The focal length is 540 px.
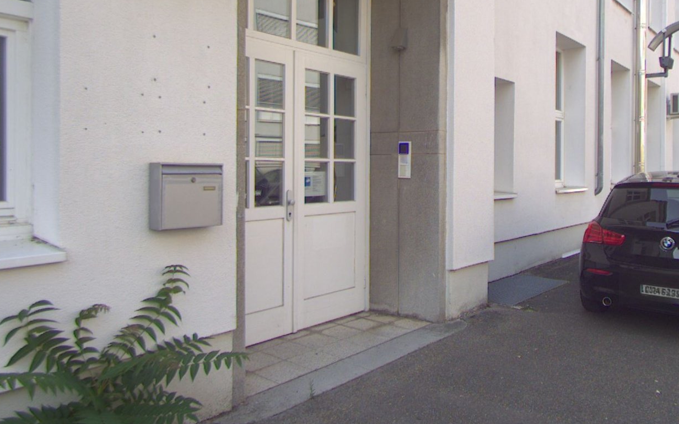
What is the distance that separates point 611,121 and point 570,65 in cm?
292

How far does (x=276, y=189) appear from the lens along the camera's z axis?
453 centimetres

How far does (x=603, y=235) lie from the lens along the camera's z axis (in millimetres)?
4839

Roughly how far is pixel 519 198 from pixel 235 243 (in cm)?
448

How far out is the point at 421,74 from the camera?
489cm

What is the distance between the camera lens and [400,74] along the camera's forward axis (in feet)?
16.6

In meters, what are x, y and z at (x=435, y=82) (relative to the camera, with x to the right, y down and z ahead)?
(0.88, -1.14, 4.88)

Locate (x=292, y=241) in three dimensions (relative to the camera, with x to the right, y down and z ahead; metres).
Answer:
(-0.39, 0.24, 4.69)

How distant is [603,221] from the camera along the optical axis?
15.7 feet

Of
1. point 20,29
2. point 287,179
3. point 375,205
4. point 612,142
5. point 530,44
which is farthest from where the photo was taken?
point 612,142

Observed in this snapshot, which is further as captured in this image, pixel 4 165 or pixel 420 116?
pixel 420 116

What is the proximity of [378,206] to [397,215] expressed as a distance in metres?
0.22

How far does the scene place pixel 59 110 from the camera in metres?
2.55

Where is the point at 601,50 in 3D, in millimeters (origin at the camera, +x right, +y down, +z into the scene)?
(4985, -2947, 9693)

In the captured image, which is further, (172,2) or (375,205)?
(375,205)

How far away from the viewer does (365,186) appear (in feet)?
17.7

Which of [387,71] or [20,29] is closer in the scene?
[20,29]

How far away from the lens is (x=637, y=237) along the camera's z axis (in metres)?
4.63

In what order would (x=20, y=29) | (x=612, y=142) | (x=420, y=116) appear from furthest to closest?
(x=612, y=142) > (x=420, y=116) > (x=20, y=29)

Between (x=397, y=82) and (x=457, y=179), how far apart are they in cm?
106

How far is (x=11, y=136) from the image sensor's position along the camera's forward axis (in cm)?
276

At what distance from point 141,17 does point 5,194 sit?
3.43 feet

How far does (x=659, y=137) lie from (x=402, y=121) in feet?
35.9
